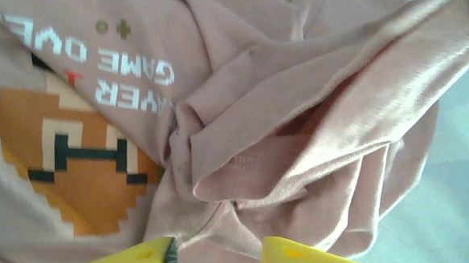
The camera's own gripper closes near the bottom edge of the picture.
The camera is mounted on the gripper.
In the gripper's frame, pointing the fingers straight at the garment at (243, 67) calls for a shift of 1.7 centimetres right and 2.4 centimetres up.
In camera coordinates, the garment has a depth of 20.1 centimetres.
